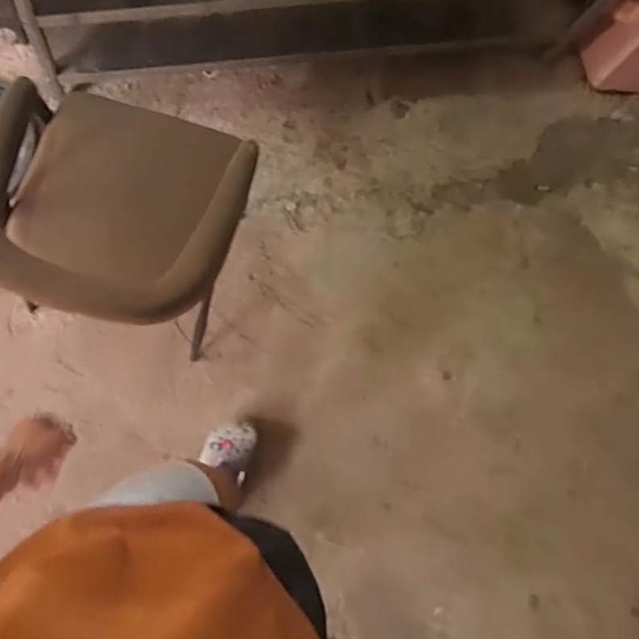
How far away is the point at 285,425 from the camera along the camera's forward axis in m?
1.639

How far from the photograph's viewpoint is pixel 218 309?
169.9 cm

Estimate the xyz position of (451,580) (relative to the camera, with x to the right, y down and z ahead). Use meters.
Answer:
(0.282, 0.605, 1.678)

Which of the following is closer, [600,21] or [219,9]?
[219,9]

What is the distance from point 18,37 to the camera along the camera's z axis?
5.443 ft

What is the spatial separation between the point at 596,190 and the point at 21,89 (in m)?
1.785

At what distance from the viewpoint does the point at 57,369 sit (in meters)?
1.487

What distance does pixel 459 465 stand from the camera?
67.52 inches

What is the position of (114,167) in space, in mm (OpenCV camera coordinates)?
(-452, -335, 1141)

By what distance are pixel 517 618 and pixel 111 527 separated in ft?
4.643

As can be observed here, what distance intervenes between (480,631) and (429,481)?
32.5 cm

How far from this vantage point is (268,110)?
1771 mm

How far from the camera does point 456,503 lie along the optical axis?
5.587 ft

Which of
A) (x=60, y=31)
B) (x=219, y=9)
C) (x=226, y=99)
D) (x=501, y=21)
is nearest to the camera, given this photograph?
(x=60, y=31)

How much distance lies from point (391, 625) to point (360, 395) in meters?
0.528

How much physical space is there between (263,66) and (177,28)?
1.118ft

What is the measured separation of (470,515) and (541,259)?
768 millimetres

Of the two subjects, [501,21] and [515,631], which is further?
[501,21]

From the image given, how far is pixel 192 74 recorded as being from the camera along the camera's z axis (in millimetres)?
1751

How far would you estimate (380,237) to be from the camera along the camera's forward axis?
1799 mm

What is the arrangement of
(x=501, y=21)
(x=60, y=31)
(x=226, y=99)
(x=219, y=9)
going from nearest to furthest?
1. (x=60, y=31)
2. (x=219, y=9)
3. (x=226, y=99)
4. (x=501, y=21)

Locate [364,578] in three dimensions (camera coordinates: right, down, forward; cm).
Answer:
(7.5, 61.2, 164.5)

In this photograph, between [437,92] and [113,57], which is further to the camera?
[437,92]
